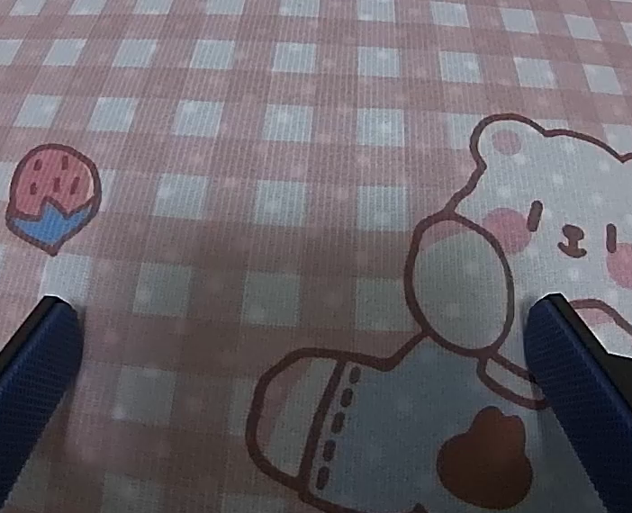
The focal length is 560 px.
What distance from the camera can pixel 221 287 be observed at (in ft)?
0.393

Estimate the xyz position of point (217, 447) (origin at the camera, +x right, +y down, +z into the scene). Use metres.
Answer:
(-0.019, 0.038, 0.105)

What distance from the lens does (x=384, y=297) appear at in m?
0.120

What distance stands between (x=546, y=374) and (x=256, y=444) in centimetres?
5.9

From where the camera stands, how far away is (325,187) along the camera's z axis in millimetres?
132

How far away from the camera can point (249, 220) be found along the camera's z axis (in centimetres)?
12.7

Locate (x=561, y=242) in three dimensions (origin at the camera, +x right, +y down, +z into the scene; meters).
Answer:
(0.059, -0.002, 0.126)

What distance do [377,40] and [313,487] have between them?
121 millimetres

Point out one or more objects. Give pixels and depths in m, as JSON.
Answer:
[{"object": "pink checked tablecloth", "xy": [300, 62], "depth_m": 0.149}]

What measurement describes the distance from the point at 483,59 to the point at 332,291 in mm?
85

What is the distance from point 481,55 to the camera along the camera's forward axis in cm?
15.2

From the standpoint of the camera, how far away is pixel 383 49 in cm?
15.2

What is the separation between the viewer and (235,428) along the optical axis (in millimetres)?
107

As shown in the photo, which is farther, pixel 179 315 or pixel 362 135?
pixel 362 135

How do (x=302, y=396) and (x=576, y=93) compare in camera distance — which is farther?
(x=576, y=93)

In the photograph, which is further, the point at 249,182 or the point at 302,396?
the point at 249,182

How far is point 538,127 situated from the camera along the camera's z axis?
14.1 cm

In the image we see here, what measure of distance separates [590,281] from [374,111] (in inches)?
2.77
